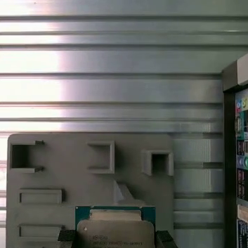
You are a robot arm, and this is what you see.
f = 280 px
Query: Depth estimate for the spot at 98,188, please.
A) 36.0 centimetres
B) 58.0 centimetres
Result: A) 36.0 centimetres
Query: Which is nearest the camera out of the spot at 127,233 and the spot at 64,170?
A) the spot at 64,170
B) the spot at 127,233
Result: B) the spot at 127,233
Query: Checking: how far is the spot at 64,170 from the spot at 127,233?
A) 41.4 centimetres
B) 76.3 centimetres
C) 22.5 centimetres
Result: C) 22.5 centimetres
